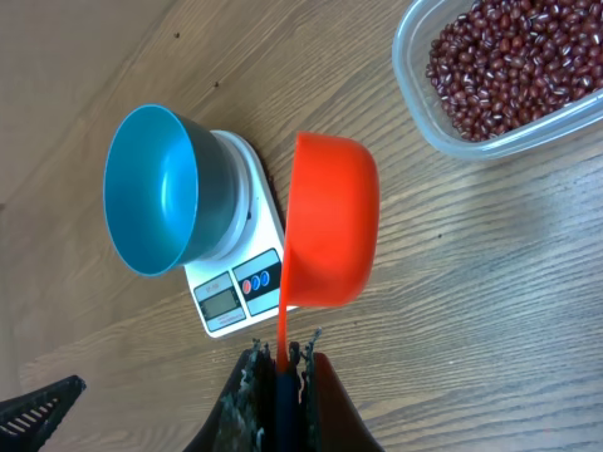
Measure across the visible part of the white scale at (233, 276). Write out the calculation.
True size ≈ 21.1 cm
Edge pixels: (226, 334), (247, 143)
Size in the image = √((247 − 226)² + (334 − 143)²) = 192 px
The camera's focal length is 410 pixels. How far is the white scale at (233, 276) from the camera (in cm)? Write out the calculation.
Depth = focal length × true size / size in the image = 410 × 21.1 / 192 = 45.1 cm
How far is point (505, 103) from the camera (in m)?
0.251
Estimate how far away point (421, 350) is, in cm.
33.3
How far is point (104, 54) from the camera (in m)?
0.597
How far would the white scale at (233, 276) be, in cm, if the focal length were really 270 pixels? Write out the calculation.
Depth = focal length × true size / size in the image = 270 × 21.1 / 192 = 29.7 cm
